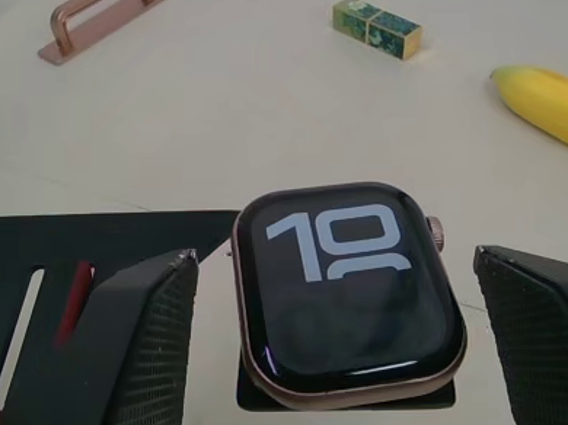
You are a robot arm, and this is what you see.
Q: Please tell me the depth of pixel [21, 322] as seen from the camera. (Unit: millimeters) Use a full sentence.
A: Along the camera's viewing axis, pixel [21, 322] is 123 mm out.
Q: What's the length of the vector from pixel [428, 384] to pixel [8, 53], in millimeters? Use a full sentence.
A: The vector from pixel [428, 384] to pixel [8, 53] has a length of 477 mm.
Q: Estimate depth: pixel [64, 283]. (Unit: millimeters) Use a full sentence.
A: The camera is separated from pixel [64, 283] by 111 mm.
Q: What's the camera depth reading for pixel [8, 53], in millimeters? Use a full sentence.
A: Looking through the camera, pixel [8, 53] is about 463 mm away.
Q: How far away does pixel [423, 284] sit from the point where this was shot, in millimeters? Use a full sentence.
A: Pixel [423, 284] has a depth from the camera of 96 mm.
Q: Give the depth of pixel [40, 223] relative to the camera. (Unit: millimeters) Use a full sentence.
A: The estimated depth of pixel [40, 223] from the camera is 125 mm.
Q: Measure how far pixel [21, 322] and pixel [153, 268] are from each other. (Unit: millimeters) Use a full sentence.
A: The 3D distance between pixel [21, 322] and pixel [153, 268] comes to 55 mm.
